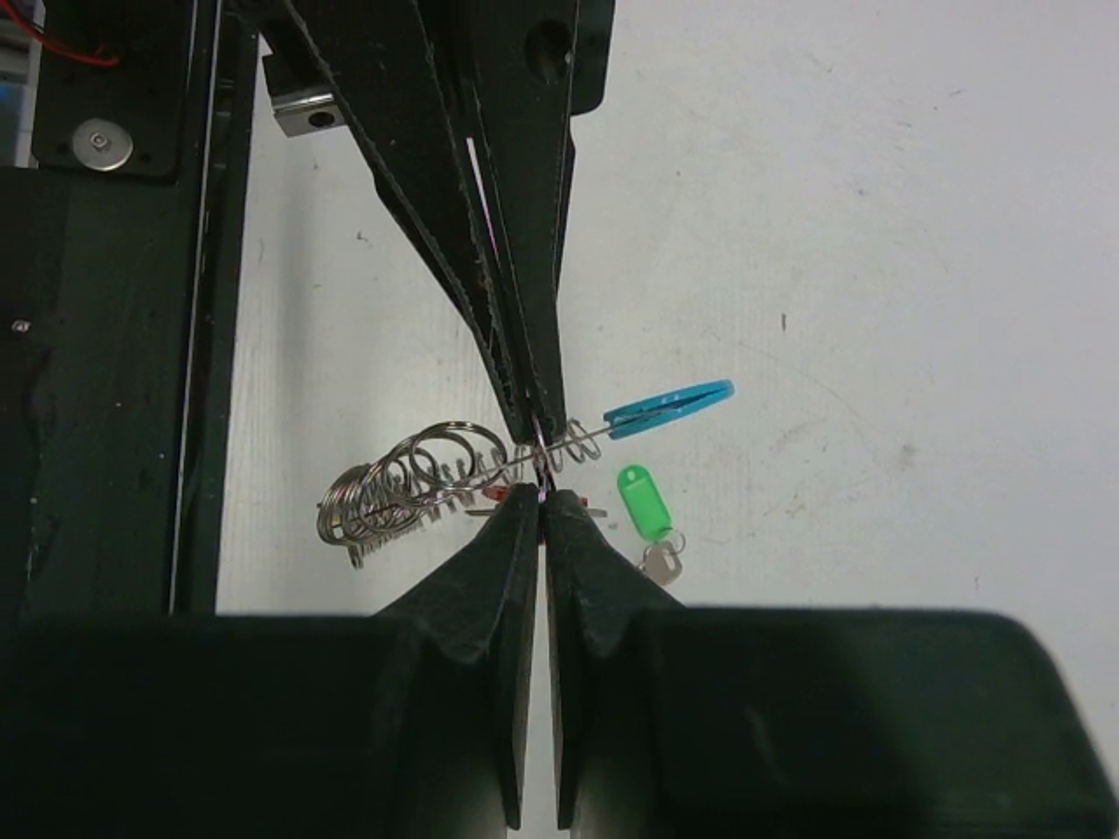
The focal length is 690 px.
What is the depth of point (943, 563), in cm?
47.8
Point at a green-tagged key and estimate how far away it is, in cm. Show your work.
Position in the image: (639, 490)
Endpoints: (626, 467), (662, 537)
Span in pixels = √((662 - 626)² + (537 - 467)²) = 79 px
True span ≈ 4.8 cm
Distance from the camera = focal length × true span / span in pixels = 690 × 4.8 / 79 = 41.9 cm
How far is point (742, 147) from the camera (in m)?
0.482
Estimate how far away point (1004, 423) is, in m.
0.507
